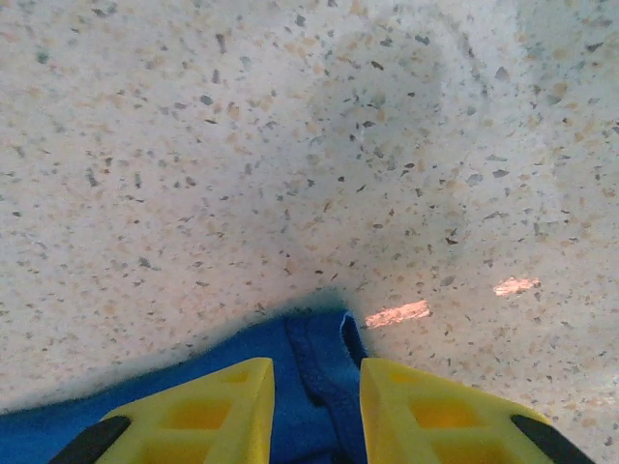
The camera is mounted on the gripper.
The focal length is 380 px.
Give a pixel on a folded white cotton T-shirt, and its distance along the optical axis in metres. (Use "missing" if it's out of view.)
missing
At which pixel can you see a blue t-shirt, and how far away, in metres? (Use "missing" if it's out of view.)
column 309, row 388, 0.122 m
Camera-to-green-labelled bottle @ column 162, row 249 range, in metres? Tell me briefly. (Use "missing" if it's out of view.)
missing
